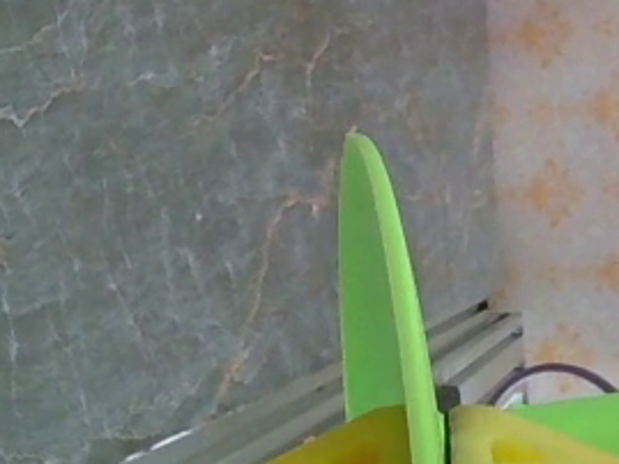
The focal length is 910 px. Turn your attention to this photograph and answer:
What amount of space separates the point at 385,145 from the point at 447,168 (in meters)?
0.12

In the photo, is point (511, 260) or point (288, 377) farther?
point (511, 260)

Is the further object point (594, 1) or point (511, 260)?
point (511, 260)

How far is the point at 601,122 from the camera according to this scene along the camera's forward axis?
29.76 inches

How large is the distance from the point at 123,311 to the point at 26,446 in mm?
53

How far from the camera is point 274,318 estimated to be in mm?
396

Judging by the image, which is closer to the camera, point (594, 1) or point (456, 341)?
point (456, 341)

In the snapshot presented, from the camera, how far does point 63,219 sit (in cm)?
27.9

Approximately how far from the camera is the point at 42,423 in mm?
274

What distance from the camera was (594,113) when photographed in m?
0.76

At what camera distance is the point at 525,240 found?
2.602 feet

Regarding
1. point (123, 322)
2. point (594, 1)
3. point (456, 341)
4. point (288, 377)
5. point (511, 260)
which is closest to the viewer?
point (123, 322)

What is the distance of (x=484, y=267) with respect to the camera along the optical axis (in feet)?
2.27

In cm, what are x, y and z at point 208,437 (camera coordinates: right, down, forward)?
(-3.6, 7.6, 35.9)

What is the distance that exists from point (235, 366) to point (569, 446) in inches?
11.51

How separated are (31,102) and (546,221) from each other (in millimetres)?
592

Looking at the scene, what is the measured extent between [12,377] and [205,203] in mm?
106

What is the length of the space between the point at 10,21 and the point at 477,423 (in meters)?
0.21

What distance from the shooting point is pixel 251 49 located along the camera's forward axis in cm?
37.8

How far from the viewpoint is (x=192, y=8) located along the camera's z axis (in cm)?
33.9

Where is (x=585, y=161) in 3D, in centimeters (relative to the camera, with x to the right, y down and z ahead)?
(24.0, -6.0, 76.5)

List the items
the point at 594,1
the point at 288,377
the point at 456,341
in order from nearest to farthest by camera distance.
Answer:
the point at 288,377, the point at 456,341, the point at 594,1

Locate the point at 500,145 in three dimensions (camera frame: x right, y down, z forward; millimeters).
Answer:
(171, -77, 796)
